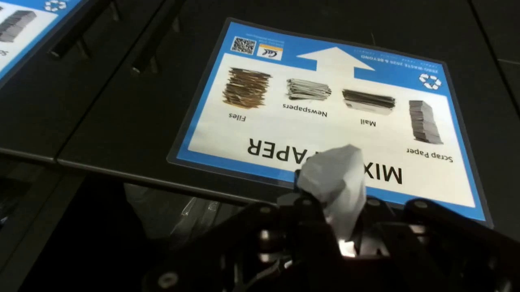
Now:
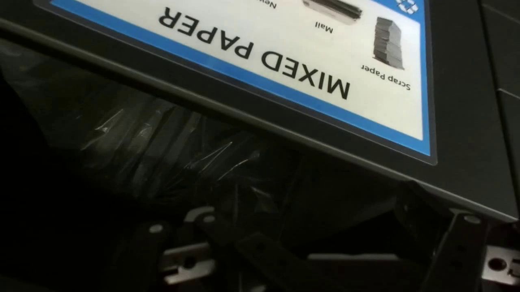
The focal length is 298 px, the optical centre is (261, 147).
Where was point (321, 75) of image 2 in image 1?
[376, 166]
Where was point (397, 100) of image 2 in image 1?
[444, 174]
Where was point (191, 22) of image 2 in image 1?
[270, 146]
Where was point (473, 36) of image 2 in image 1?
[497, 94]
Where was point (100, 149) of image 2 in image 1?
[182, 229]
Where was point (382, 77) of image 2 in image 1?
[426, 155]
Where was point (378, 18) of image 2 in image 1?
[410, 102]
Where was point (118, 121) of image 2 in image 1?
[193, 203]
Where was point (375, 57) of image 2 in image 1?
[416, 139]
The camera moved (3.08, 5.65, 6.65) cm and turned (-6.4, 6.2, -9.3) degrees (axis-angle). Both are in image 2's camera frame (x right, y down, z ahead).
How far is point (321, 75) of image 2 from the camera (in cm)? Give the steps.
Same point in image 1: (376, 166)
Lens distortion: small
Corrected for the turn = (376, 166) rotated by (6.4, -6.2, 9.3) degrees = (338, 148)
Parallax in y = 148 − 75 = 73 px
Pixels from centre = 148 − 147 = 1 px
Depth = (focal length × move down − pixels from centre × move ahead) / parallax = (298 × 5.65 − 1 × 6.65) / 73 = (1683.7 − 6.65) / 73 = 1677.05 / 73 = 23.0 cm
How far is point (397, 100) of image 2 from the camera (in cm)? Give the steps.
Same point in image 1: (444, 174)
Lens distortion: small
Corrected for the turn = (444, 174) rotated by (6.4, -6.2, 9.3) degrees = (397, 165)
Parallax in y = 165 − 100 = 65 px
Pixels from centre = 165 − 147 = 18 px
Depth = (focal length × move down − pixels from centre × move ahead) / parallax = (298 × 5.65 − 18 × 6.65) / 65 = (1683.7 − 119.7) / 65 = 1564 / 65 = 24.1 cm
